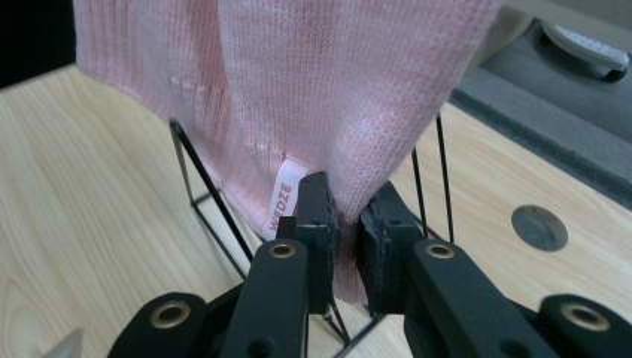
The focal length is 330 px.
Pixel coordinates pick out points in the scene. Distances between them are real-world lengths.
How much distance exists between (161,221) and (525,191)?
361mm

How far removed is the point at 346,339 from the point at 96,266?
0.220 metres

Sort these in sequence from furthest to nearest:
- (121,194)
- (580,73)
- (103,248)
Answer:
1. (580,73)
2. (121,194)
3. (103,248)

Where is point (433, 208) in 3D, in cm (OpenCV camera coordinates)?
(11.4, 2.9, 31.5)

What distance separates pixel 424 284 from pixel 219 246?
253 millimetres

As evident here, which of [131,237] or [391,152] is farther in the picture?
[131,237]

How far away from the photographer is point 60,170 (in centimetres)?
33.8

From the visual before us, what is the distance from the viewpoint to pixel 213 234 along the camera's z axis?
0.294 m

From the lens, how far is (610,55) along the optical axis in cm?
131.9

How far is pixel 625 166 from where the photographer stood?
1.097m

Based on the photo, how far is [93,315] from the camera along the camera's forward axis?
0.832ft

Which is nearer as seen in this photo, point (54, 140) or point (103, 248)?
point (103, 248)

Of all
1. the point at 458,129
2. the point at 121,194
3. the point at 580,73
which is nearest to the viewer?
the point at 121,194

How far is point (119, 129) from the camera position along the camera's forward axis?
376 millimetres

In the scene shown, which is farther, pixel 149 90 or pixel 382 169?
pixel 149 90

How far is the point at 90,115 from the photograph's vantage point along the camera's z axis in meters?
0.389

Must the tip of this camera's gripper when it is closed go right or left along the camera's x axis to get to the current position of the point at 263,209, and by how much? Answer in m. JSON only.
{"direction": "left", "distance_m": 0.033}

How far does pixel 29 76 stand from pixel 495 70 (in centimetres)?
186.9

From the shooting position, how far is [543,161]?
1.152ft

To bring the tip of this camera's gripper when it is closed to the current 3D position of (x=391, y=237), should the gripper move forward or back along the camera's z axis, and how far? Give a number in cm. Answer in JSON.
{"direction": "back", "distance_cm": 3.6}

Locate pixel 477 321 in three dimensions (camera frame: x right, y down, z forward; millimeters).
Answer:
(25, 22, 49)

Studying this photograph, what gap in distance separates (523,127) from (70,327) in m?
1.397

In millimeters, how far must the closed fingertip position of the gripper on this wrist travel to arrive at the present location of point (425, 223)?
215

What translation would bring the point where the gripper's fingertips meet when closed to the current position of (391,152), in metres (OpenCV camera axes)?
(0.010, -0.013, -0.033)

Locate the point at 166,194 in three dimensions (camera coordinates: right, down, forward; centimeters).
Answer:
(-14.8, 1.6, 32.2)

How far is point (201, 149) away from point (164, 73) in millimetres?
38

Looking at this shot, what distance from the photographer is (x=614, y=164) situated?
110.2 centimetres
